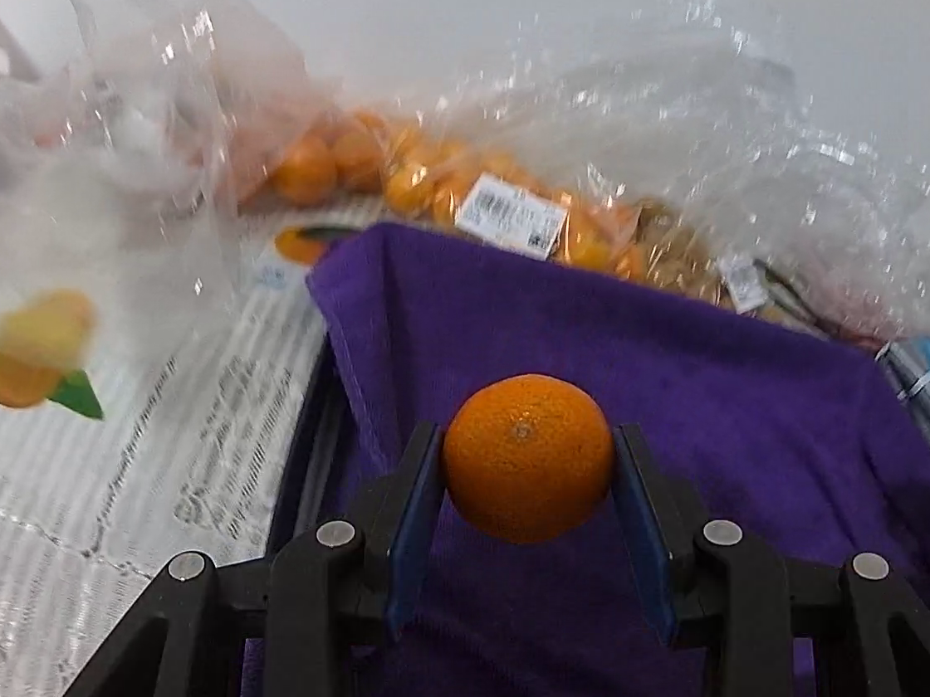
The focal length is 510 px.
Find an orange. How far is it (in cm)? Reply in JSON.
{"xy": [528, 447], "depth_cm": 10.6}
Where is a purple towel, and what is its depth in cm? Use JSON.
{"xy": [528, 675], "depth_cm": 12.0}
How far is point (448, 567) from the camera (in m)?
0.141
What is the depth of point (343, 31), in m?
0.304
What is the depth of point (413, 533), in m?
0.081
